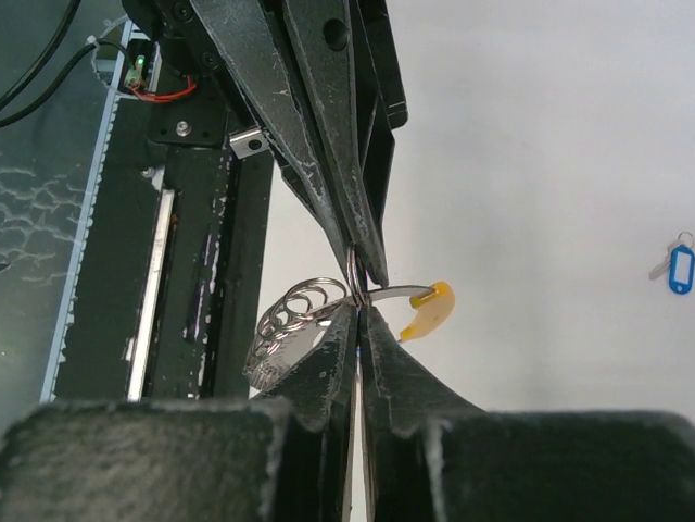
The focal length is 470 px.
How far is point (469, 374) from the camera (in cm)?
40.8
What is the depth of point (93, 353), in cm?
39.0
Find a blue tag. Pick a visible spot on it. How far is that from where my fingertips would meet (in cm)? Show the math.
Where the fingertips would meet: pixel (357, 315), depth ~ 14.9 cm
Blue tag: pixel (680, 256), depth ~ 44.8 cm
Ahead = object depth - fingertip depth = 44.8 - 14.9 = 29.9 cm
Right of the fingertips ~ 30.8 cm
Down from the fingertips ~ -2.2 cm
Total distance = sqrt(ahead**2 + right**2 + down**2) = sqrt(29.9**2 + 30.8**2 + (-2.2)**2) = 43.0 cm
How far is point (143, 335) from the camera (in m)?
0.397
